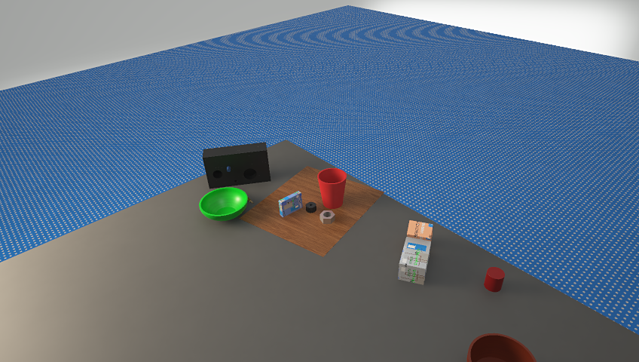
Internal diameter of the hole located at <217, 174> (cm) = 2.6
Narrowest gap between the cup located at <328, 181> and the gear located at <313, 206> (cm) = 2.1
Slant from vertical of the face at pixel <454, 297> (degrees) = 90
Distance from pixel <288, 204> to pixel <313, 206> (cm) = 6.1
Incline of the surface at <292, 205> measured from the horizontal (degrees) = 90
